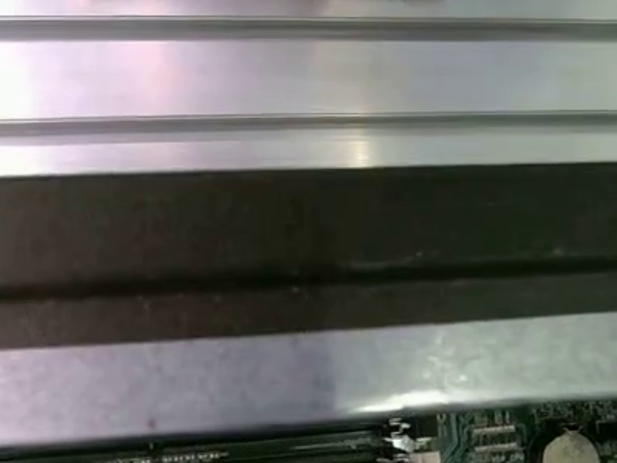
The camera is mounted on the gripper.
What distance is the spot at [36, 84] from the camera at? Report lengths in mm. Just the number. 216
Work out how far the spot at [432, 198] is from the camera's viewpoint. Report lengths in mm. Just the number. 47
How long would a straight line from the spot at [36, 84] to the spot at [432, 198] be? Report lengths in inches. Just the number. 8.1
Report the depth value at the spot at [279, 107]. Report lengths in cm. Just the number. 23.7
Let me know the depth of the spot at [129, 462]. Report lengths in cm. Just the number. 17.2
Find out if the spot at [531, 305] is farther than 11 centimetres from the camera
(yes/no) No
